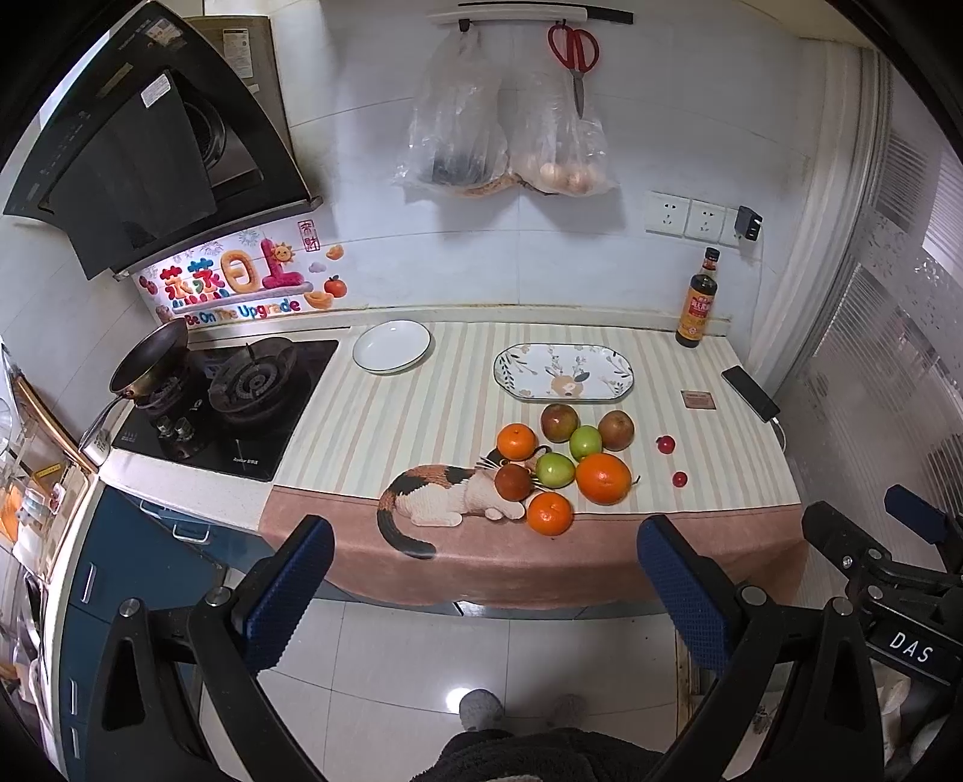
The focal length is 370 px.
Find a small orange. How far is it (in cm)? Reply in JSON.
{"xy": [516, 441], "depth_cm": 58.4}
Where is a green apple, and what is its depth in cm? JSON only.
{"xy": [555, 470], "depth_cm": 54.5}
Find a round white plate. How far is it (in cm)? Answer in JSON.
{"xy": [362, 355], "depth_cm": 79.4}
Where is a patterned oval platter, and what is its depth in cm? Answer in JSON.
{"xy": [512, 376], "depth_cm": 72.8}
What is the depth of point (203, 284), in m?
0.80
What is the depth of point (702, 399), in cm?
67.3
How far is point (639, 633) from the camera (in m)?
1.01
